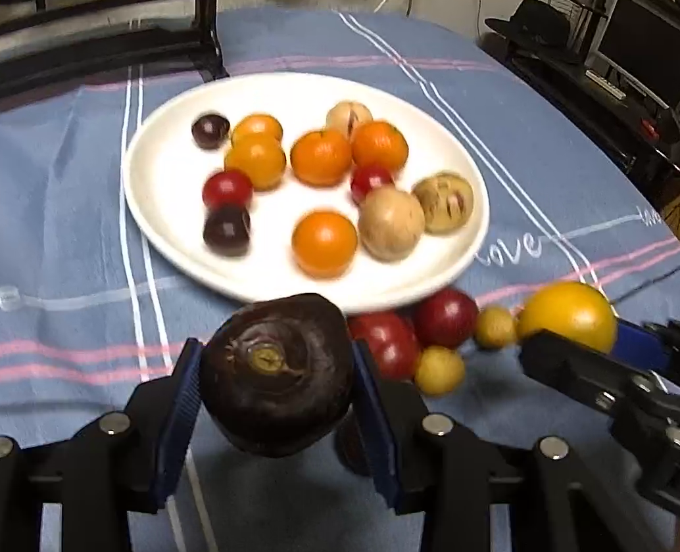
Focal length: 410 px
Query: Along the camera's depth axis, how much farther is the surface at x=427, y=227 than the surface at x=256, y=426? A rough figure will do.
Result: 7 inches
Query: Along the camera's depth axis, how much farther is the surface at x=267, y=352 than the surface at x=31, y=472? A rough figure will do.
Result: 2 inches
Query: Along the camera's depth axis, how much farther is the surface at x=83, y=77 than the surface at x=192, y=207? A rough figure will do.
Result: 3 inches
